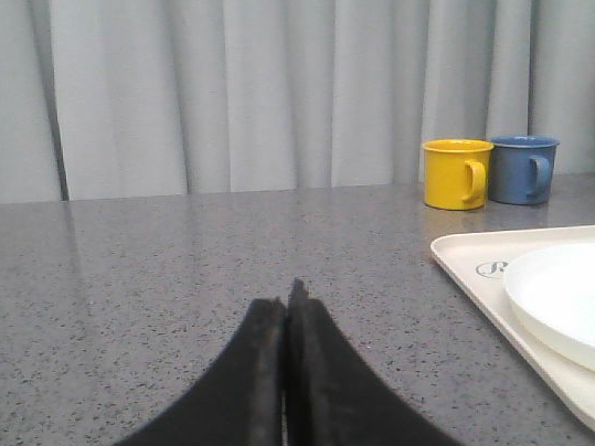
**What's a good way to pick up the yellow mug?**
Grip it by its handle.

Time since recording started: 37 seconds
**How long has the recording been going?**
37 seconds.

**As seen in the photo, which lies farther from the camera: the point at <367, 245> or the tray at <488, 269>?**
the point at <367, 245>

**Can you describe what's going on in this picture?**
A speckled dark grey surface stretches back to a pale grey curtain, with two mugs, one yellow and one blue, standing near the back right. At the right edge, a white plate sits on a cream tray that is partly out of view. A dark, blurry pointed shape, probably part of the gripper, pokes up from the bottom.

